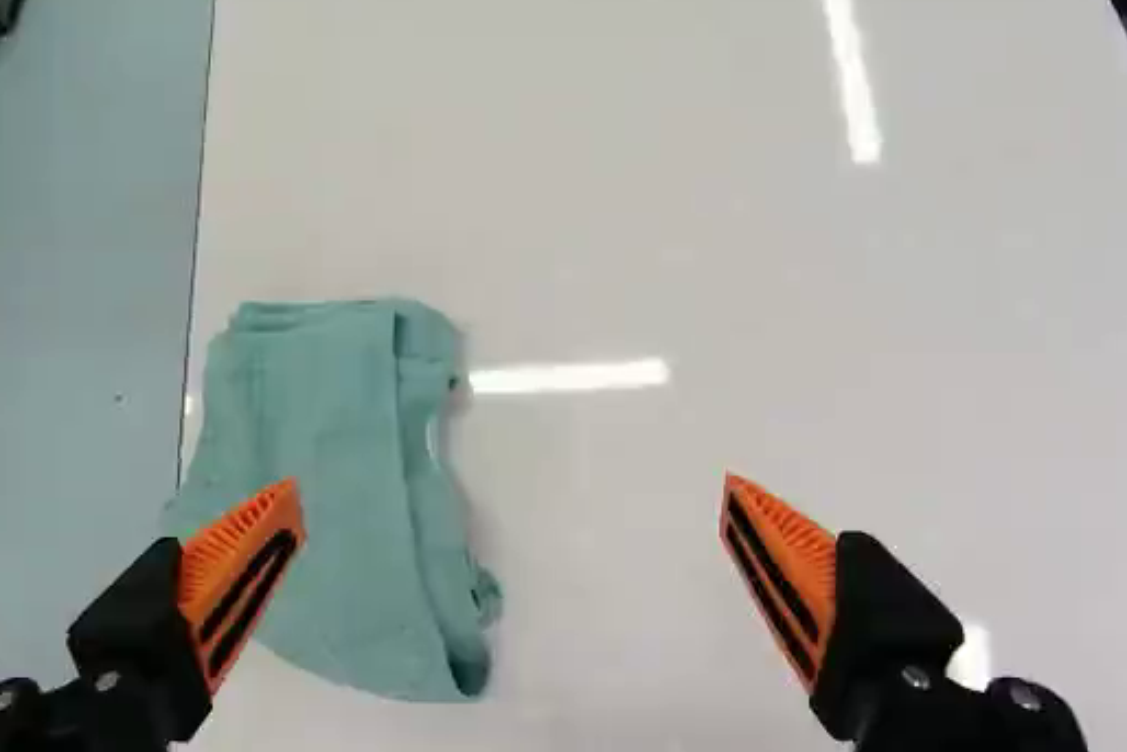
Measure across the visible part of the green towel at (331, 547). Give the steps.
Actual size ≈ 20.0 cm
Opposite edges: (327, 304), (334, 681)
Size in the image = √((334 − 327)² + (681 − 304)²) = 377 px
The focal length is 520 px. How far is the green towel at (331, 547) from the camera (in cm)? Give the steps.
Depth = focal length × actual size / size in the image = 520 × 20.0 / 377 = 27.6 cm
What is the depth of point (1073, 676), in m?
0.209
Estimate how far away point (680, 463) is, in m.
0.265
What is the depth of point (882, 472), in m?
0.246
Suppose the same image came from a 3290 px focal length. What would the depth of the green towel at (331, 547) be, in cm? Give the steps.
Depth = focal length × actual size / size in the image = 3290 × 20.0 / 377 = 174.5 cm
